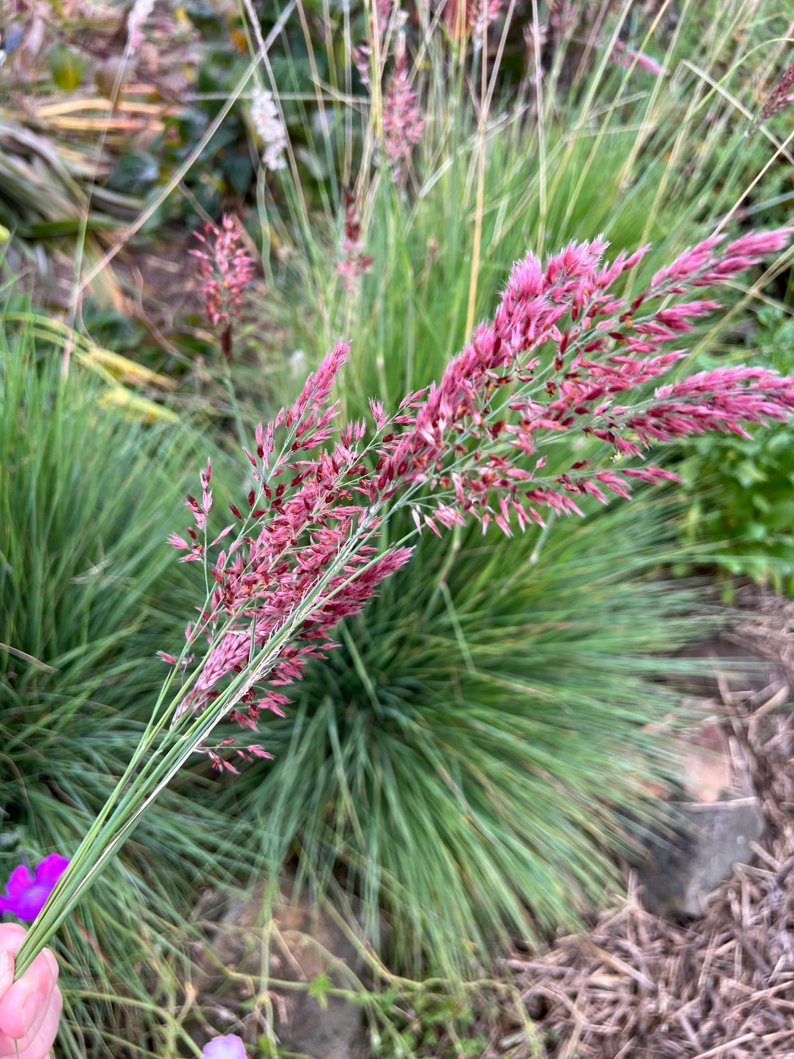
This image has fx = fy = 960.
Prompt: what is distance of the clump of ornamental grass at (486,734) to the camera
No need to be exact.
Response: 73 centimeters.

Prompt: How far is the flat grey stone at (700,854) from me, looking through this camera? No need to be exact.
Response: 77 centimeters.

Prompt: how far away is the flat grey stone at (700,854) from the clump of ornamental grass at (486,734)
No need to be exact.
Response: 21 centimeters.

